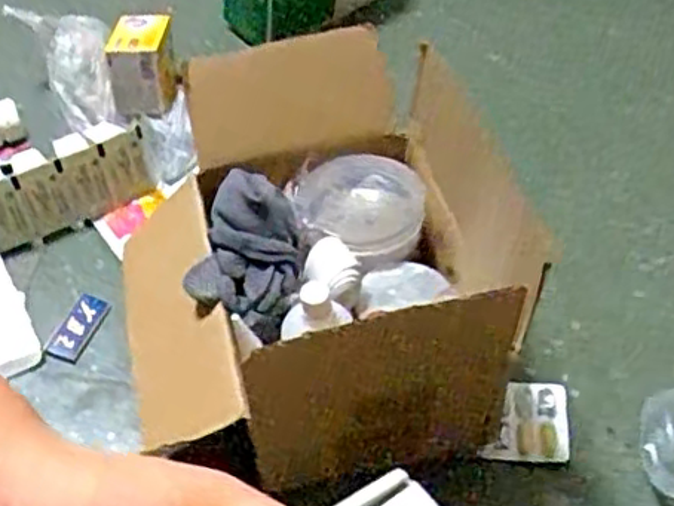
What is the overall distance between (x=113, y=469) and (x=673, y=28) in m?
0.43

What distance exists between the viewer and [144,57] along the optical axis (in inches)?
27.43

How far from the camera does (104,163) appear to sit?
2.114 feet

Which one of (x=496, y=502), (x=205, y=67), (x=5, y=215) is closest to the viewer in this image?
(x=496, y=502)

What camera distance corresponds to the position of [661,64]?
0.56 metres

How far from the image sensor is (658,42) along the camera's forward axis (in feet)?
1.77

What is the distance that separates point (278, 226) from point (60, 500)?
305 millimetres

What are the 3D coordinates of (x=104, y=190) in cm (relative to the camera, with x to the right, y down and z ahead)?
(-18.1, -4.8, 64.9)

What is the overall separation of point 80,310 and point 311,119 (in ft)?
1.18

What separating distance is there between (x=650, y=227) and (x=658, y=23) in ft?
0.62

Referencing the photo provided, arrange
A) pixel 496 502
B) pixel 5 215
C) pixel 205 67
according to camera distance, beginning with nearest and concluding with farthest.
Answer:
pixel 496 502, pixel 5 215, pixel 205 67

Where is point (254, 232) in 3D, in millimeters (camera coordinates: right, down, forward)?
(-52, -13, 531)

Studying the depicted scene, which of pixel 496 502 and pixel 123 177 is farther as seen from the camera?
pixel 123 177

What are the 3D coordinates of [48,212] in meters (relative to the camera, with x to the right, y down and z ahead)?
(-0.223, -0.031, 0.639)

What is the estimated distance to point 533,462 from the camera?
54.5 cm

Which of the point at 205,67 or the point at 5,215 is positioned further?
the point at 205,67

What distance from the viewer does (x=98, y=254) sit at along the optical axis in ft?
2.09

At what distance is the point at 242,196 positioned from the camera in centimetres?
52.3

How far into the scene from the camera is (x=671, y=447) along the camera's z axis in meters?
0.52

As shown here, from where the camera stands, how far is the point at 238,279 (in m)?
0.53

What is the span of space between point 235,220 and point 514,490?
239 mm

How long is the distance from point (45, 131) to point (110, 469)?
60.1 cm
